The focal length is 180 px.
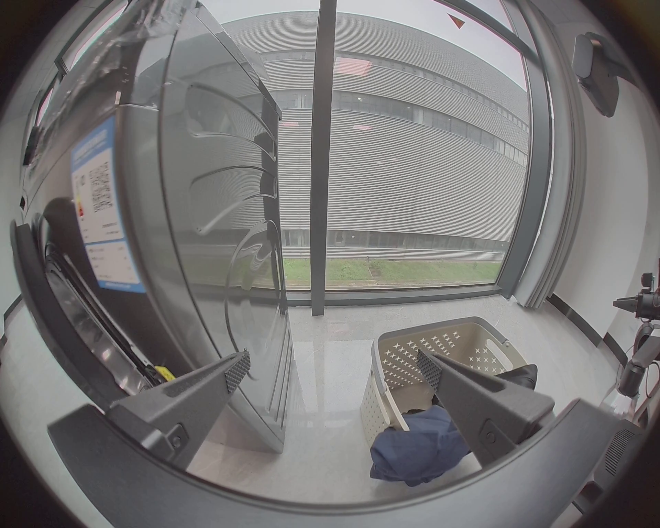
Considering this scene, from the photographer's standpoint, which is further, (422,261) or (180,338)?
(422,261)

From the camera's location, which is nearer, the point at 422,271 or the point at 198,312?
the point at 198,312

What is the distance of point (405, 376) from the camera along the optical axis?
1.622 ft

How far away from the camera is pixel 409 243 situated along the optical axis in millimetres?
946

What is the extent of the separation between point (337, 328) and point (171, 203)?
841mm

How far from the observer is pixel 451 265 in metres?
1.036

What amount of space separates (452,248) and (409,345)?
849mm

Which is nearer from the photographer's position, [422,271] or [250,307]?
[250,307]

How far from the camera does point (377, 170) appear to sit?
766 millimetres

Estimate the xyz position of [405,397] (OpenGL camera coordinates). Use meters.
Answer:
(0.264, -0.465, -0.501)

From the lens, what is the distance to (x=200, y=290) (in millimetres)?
133

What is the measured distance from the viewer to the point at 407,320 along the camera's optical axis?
2.925ft

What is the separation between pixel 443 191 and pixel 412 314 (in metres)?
0.701

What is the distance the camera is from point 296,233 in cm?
84.7

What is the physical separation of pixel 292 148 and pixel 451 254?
107.0 centimetres

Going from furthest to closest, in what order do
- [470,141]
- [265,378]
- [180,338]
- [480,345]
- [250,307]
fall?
[470,141]
[480,345]
[265,378]
[250,307]
[180,338]

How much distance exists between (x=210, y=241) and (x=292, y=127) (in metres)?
0.734

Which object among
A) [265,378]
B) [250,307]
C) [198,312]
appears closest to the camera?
[198,312]

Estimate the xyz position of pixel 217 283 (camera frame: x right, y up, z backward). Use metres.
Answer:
(-0.112, -0.019, -0.161)

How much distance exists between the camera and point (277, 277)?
1.375 feet

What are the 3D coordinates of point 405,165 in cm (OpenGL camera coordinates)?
(36.4, 47.3, -75.9)

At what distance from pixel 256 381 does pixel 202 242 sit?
24.1 centimetres

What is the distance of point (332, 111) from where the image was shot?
0.636m
